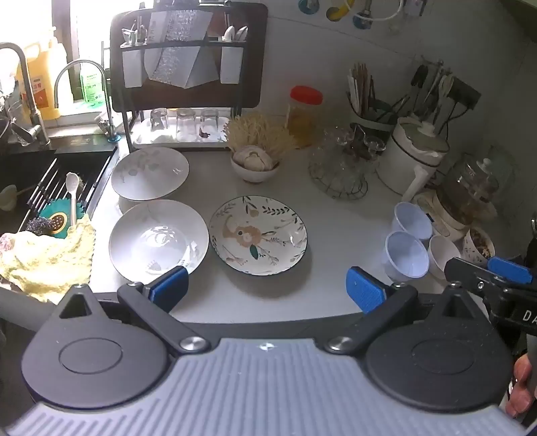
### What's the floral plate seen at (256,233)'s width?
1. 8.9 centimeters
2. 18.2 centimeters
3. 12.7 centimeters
2

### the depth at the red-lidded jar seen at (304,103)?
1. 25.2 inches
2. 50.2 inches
1

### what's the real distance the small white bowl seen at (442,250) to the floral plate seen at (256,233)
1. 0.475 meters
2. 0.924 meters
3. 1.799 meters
1

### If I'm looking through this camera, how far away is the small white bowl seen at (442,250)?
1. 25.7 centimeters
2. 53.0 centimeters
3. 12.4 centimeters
2

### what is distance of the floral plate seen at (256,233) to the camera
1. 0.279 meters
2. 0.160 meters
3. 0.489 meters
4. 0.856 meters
3

